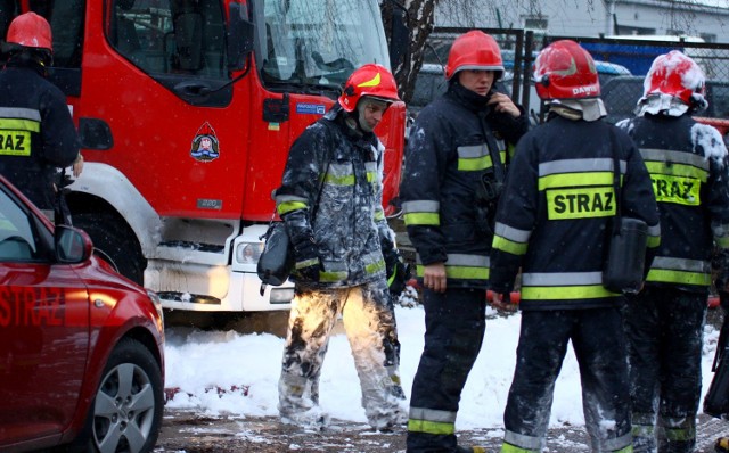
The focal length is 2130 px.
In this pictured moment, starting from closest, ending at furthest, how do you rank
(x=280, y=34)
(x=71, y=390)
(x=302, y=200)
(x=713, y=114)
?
(x=71, y=390)
(x=302, y=200)
(x=280, y=34)
(x=713, y=114)

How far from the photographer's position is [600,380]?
9.16m

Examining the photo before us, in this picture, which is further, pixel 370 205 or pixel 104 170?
pixel 104 170

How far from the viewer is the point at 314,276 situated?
11.6 metres

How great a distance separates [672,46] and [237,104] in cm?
918

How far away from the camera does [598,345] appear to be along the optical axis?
9105 millimetres

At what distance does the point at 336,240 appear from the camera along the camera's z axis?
12.0 meters

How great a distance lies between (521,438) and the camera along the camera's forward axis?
916 cm

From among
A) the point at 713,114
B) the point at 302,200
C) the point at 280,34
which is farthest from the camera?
the point at 713,114

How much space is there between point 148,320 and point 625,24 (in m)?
40.9

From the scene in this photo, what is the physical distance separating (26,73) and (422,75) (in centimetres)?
1763

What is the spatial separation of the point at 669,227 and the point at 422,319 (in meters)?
7.96

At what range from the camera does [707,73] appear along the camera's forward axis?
32.0m

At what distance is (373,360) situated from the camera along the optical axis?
12180 mm

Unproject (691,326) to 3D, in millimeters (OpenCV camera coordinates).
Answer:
(1622, 494, 10531)

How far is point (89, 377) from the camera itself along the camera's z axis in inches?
368

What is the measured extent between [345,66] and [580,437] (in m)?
4.54

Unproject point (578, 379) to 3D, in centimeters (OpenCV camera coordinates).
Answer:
(145, 104, 1440)

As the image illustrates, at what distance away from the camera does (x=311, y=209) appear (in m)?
11.9

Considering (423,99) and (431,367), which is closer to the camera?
(431,367)

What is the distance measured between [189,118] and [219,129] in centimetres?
24

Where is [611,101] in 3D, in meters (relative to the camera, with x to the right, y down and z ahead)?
(3.32, -1.68, 28.61)
